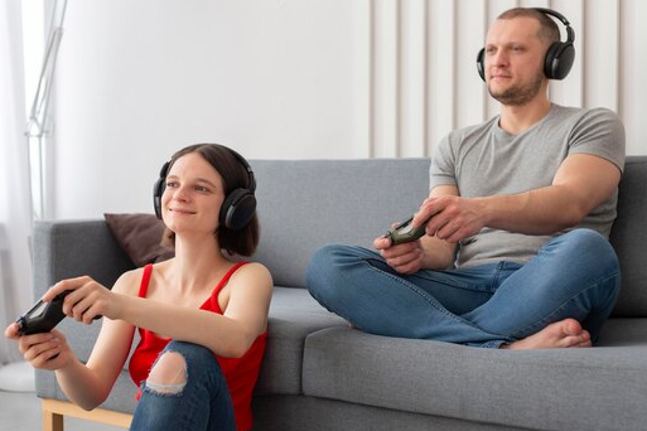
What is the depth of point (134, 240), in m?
2.85
